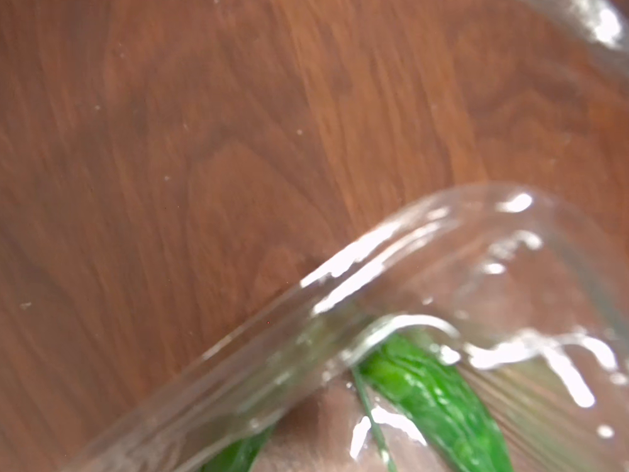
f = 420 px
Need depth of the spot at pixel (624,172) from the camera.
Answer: From where the picture was taken, the spot at pixel (624,172) is about 10.9 centimeters away.
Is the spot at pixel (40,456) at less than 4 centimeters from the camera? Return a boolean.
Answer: false
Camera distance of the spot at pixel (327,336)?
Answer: The distance between the lens and the spot at pixel (327,336) is 10.6 centimeters.
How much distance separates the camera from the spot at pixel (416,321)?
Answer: The picture puts the spot at pixel (416,321) at a depth of 10.8 centimeters.
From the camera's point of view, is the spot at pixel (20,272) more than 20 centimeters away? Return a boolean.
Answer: false
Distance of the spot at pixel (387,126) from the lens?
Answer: The spot at pixel (387,126) has a depth from the camera of 10.1 centimeters.
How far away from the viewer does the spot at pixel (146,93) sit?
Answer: The spot at pixel (146,93) lies at roughly 9.4 centimeters from the camera.
